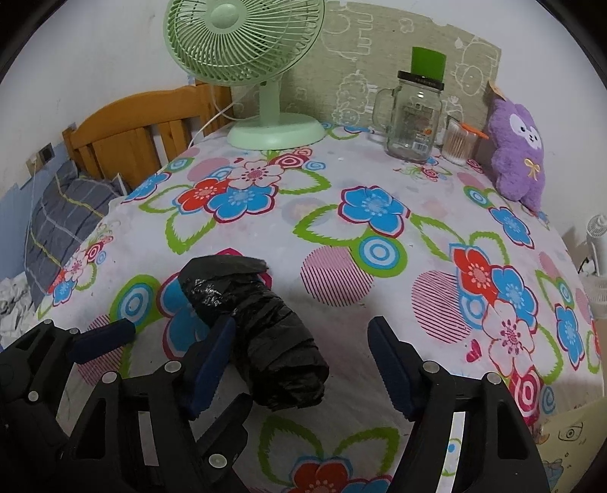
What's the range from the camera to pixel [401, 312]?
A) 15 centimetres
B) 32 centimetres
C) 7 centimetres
A) 15 centimetres
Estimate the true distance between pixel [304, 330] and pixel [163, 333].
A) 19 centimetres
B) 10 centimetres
B) 10 centimetres
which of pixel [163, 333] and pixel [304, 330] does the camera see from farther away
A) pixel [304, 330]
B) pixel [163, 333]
B) pixel [163, 333]
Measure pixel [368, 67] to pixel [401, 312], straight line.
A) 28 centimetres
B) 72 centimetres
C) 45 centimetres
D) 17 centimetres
C) 45 centimetres
